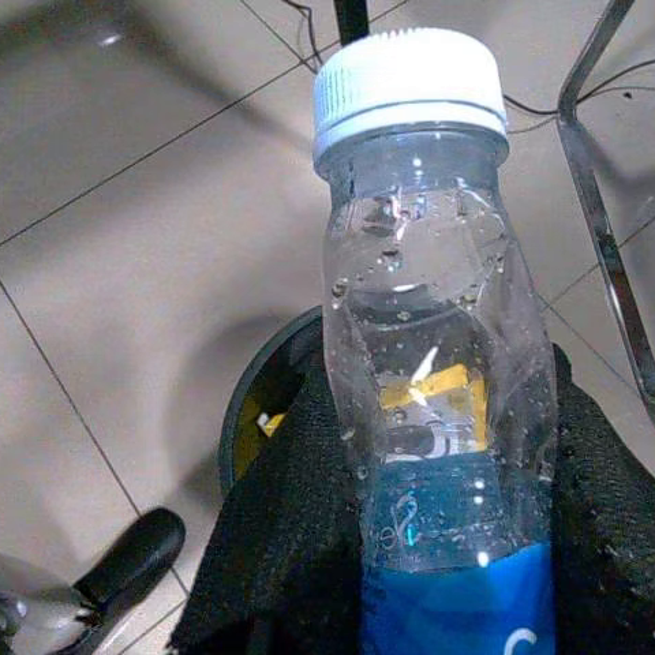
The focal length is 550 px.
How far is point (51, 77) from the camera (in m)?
0.89
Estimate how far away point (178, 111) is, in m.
0.87
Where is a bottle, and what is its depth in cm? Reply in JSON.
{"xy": [434, 103], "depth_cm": 6.6}
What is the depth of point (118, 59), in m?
0.90
